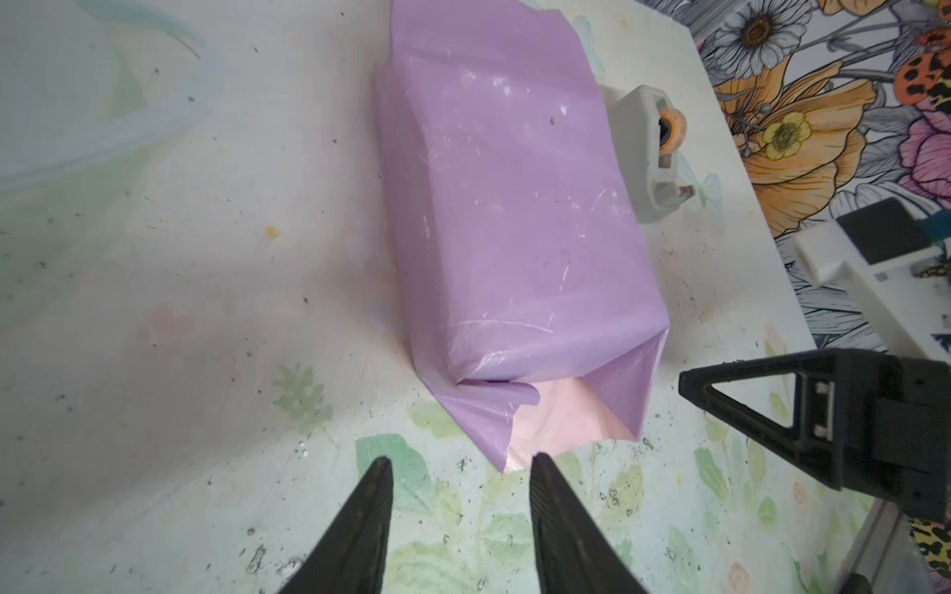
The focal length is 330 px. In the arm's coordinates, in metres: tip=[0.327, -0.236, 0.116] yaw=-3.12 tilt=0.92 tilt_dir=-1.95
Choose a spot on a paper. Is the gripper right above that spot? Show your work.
Paper: at (514, 206)
Where the gripper would land: (375, 452)
Error right in the image: about 0.036 m
Error up in the image: about 0.103 m
Image right, in the arm's axes = (cos(yaw), sin(yaw)) = (cos(-3.12), sin(-3.12)) = (-1.000, -0.022)
Image up, in the arm's axes = (-sin(yaw), cos(yaw)) = (0.022, -1.000)
Move = error right * image right + error up * image up = 0.036 * (-1.000, -0.022) + 0.103 * (0.022, -1.000) = (-0.034, -0.104) m
Goal = tip + move = (0.327, -0.236) + (-0.034, -0.104) = (0.293, -0.340) m
Length of the move = sqrt((-0.034)^2 + (-0.104)^2) = 0.109 m
Lined up (within 0.02 m)? 0.109 >= 0.02, so no
